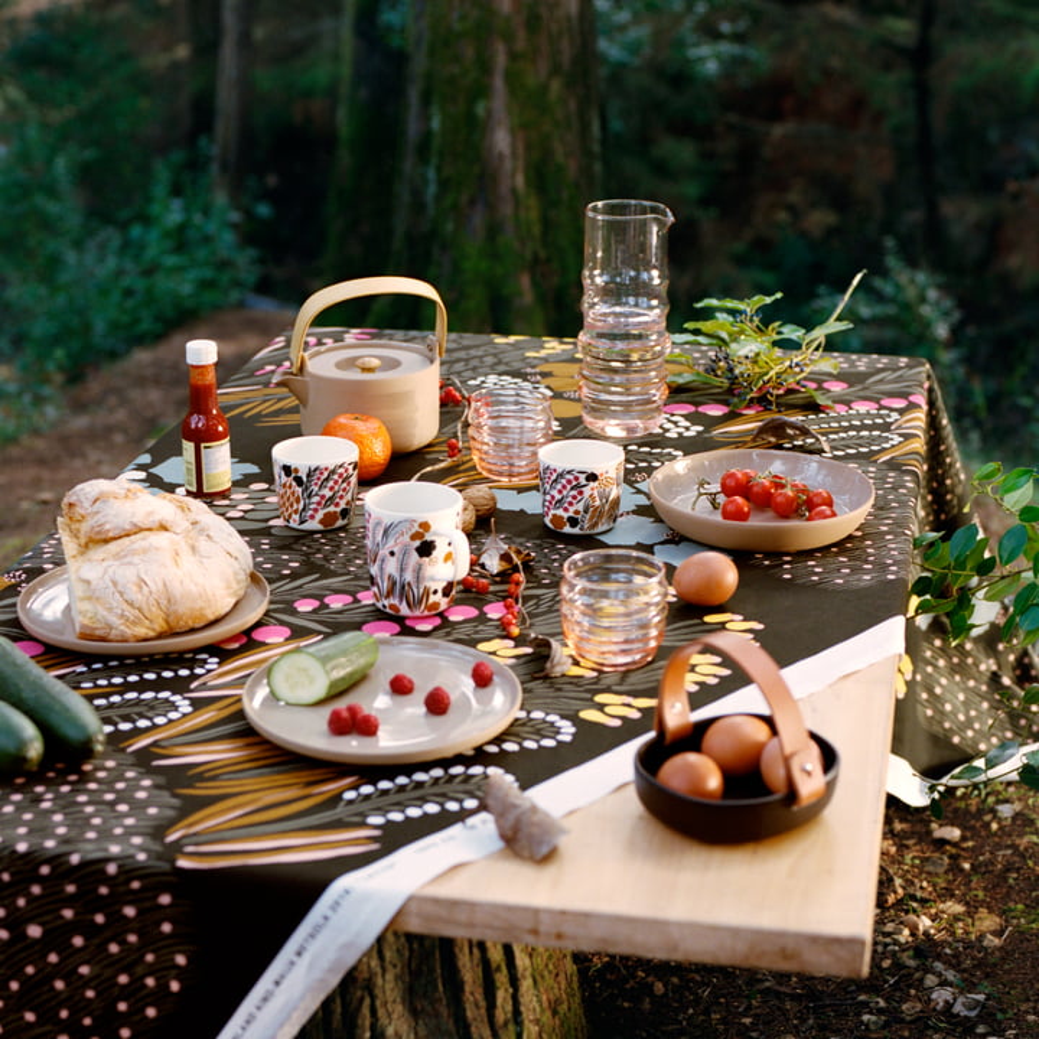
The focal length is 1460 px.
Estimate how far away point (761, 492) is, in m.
2.17
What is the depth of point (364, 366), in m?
2.44
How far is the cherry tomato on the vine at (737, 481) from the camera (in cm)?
219.3
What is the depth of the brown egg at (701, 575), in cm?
188.3
